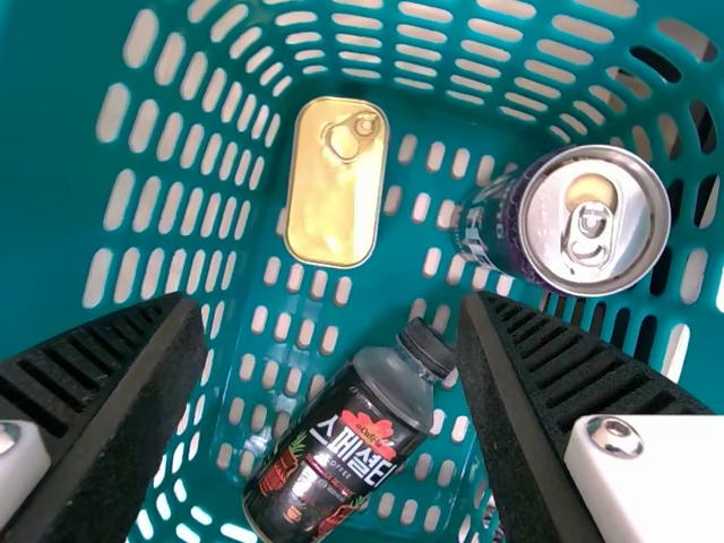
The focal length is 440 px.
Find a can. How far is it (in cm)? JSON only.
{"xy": [577, 226], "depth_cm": 16.1}
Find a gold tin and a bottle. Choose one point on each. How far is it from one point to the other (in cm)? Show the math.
Gold tin: pixel (341, 136), depth ≈ 26.4 cm
Bottle: pixel (365, 423), depth ≈ 25.4 cm
Difference across the image ≈ 16.9 cm
Depth difference = 26.4 − 25.4 = 1.0 cm
Straight-line distance = √(difference across the image² + depth difference²) = √(16.9² + 1.0²) = 16.9 cm
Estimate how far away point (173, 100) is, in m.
0.193
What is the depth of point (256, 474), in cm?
28.3
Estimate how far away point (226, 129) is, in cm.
24.2
